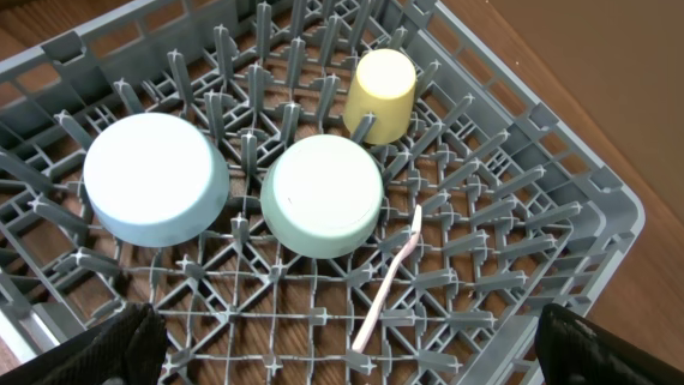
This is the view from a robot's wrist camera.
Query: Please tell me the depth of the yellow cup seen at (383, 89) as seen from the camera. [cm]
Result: 36.7
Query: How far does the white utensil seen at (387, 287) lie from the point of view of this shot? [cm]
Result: 37.9
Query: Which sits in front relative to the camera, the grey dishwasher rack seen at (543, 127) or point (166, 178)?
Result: point (166, 178)
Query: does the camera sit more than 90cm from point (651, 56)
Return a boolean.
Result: false
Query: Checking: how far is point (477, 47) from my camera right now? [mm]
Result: 425
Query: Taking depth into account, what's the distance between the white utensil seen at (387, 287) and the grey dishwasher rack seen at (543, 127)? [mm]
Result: 251
